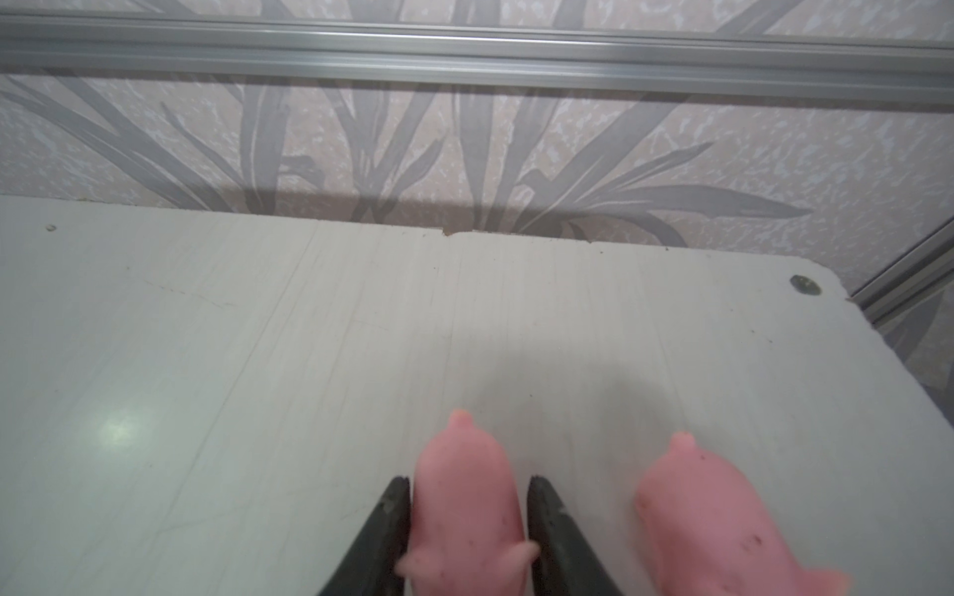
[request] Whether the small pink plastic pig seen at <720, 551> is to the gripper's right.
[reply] yes
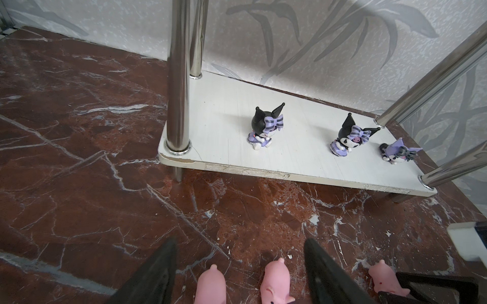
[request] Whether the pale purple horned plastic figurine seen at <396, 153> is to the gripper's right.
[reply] yes
